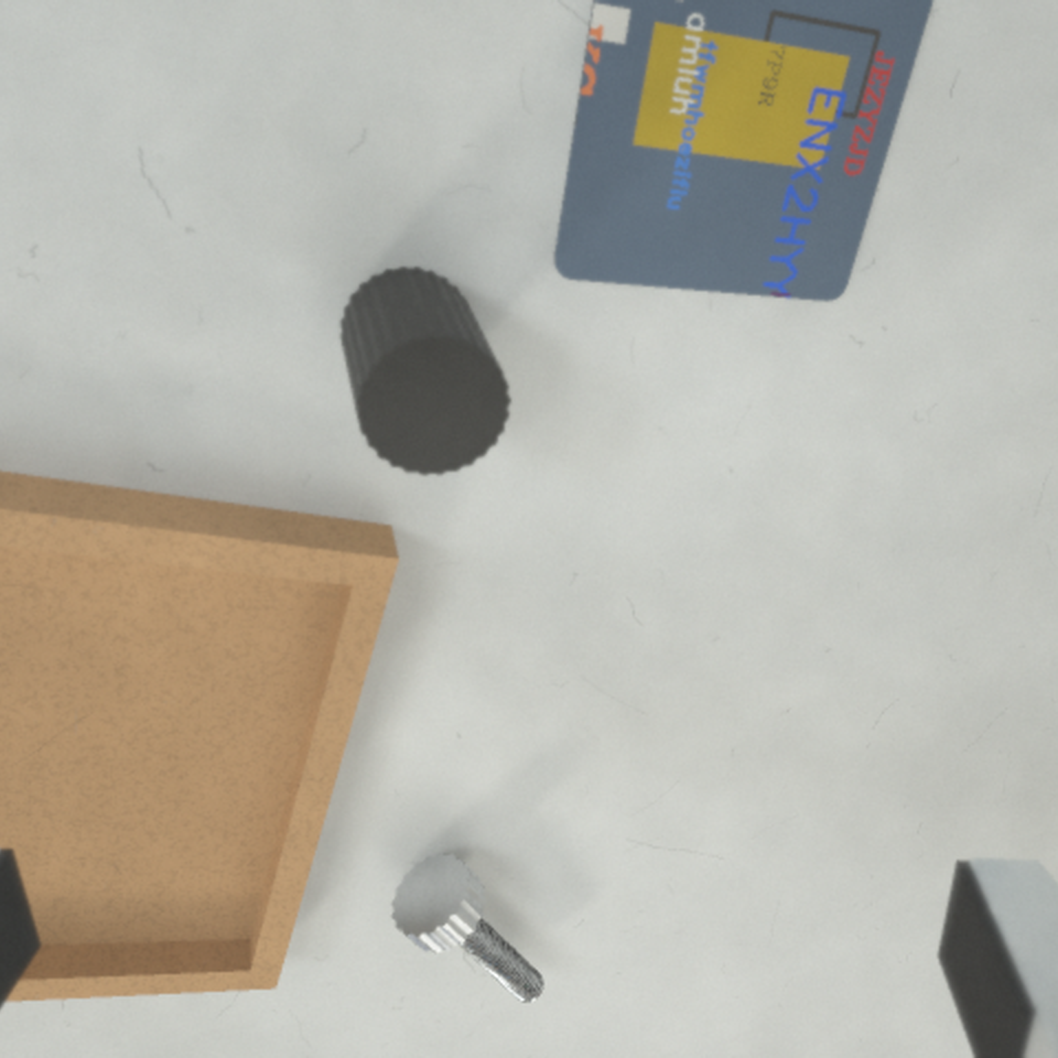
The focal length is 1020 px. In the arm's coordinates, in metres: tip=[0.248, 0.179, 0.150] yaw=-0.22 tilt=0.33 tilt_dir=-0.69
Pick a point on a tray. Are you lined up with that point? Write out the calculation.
Tray: pixel (7, 706)
Going straight down, the gripper lands at: (373, 416)
Gap right in the image ≈ -0.066 m
Gap up in the image ≈ -0.044 m
Image right, in the arm's axes = (cos(yaw), sin(yaw)) = (cos(-0.22), sin(-0.22)) = (0.976, -0.218)
Image up, in the arm's axes = (-sin(yaw), cos(yaw)) = (0.218, 0.976)
Move = gap right × image right + gap up × image up = -0.066 × (0.976, -0.218) + (-0.044) × (0.218, 0.976) = (-0.074, -0.029) m
Goal = tip + move = (0.248, 0.179) + (-0.074, -0.029) = (0.174, 0.150) m
Length of the move = √((-0.074)² + (-0.029)²) = 0.079 m
Lined up (within 0.02 m)? 0.079 ≥ 0.02, so no
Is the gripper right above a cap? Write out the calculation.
Cap: pixel (422, 373)
Going straight down, the gripper lands at: (373, 416)
Gap right in the image ≈ 0.006 m
Gap up in the image ≈ 0.020 m
Image right, in the arm's axes = (cos(yaw), sin(yaw)) = (cos(-0.22), sin(-0.22)) = (0.976, -0.218)
Image up, in the arm's axes = (-sin(yaw), cos(yaw)) = (0.218, 0.976)
Move = gap right × image right + gap up × image up = 0.006 × (0.976, -0.218) + 0.020 × (0.218, 0.976) = (0.010, 0.018) m
Goal = tip + move = (0.248, 0.179) + (0.010, 0.018) = (0.258, 0.197) m
Length of the move = √(0.010² + 0.018²) = 0.021 m
Lined up (within 0.02 m)? 0.021 ≥ 0.02, so no
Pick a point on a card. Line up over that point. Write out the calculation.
Card: pixel (732, 142)
Going straight down, the gripper lands at: (373, 416)
Gap right in the image ≈ 0.060 m
Gap up in the image ≈ 0.041 m
Image right, in the arm's axes = (cos(yaw), sin(yaw)) = (cos(-0.22), sin(-0.22)) = (0.976, -0.218)
Image up, in the arm's axes = (-sin(yaw), cos(yaw)) = (0.218, 0.976)
Move = gap right × image right + gap up × image up = 0.060 × (0.976, -0.218) + 0.041 × (0.218, 0.976) = (0.067, 0.027) m
Goal = tip + move = (0.248, 0.179) + (0.067, 0.027) = (0.315, 0.206) m
Length of the move = √(0.067² + 0.027²) = 0.072 m
Lined up to begin with (within 0.02 m)? 0.072 ≥ 0.02, so no
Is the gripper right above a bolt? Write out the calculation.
Bolt: pixel (452, 915)
Going straight down, the gripper lands at: (373, 416)
Gap right in the image ≈ 0.003 m
Gap up in the image ≈ -0.108 m
Image right, in the arm's axes = (cos(yaw), sin(yaw)) = (cos(-0.22), sin(-0.22)) = (0.976, -0.218)
Image up, in the arm's axes = (-sin(yaw), cos(yaw)) = (0.218, 0.976)
Move = gap right × image right + gap up × image up = 0.003 × (0.976, -0.218) + (-0.108) × (0.218, 0.976) = (-0.021, -0.106) m
Goal = tip + move = (0.248, 0.179) + (-0.021, -0.106) = (0.227, 0.073) m
Length of the move = √((-0.021)² + (-0.106)²) = 0.108 m
Lined up (within 0.02 m)? 0.108 ≥ 0.02, so no
